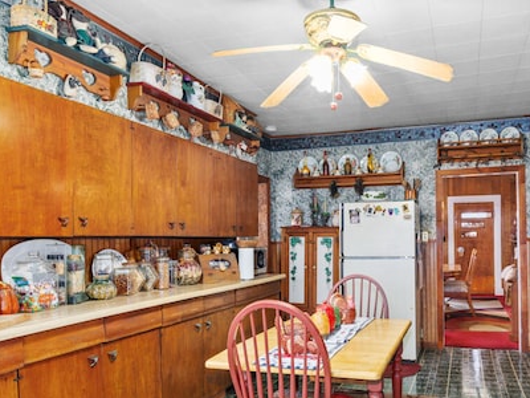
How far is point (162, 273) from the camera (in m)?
3.451
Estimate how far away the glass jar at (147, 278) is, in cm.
336.7
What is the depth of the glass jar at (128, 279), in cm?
313.1
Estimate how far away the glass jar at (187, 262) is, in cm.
382.7
